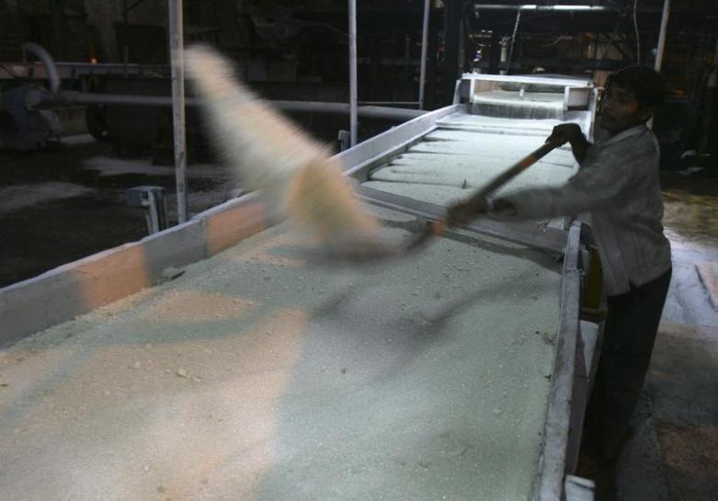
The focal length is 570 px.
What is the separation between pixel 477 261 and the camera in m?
2.84

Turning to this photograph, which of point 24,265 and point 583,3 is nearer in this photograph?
point 24,265

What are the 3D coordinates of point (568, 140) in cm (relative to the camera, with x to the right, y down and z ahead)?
(97, -51, 263)

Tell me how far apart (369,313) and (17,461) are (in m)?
1.27

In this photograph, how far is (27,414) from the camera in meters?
1.61

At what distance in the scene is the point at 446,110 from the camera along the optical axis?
6.31 meters

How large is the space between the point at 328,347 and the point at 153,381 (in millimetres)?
598

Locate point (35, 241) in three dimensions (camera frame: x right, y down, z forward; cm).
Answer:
(-337, -10, 591)

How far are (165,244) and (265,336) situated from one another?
2.52 ft

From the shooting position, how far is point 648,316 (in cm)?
238

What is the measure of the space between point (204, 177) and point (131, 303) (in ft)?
23.3

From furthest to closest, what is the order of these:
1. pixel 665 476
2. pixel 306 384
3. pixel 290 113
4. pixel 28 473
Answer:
pixel 290 113 > pixel 665 476 > pixel 306 384 > pixel 28 473

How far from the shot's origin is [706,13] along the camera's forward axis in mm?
9906

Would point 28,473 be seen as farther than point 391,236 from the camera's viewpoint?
No

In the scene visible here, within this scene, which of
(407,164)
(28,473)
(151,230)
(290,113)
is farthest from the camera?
(290,113)

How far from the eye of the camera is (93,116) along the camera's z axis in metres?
11.3

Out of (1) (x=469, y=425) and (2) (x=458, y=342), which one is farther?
(2) (x=458, y=342)

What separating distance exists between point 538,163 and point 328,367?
10.2 feet

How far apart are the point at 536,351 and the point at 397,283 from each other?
0.75 meters

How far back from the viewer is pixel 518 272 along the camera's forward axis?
271cm

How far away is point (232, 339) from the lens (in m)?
2.05

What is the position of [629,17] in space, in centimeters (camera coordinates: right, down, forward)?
(476, -411, 998)

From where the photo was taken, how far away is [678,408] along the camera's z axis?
10.9ft
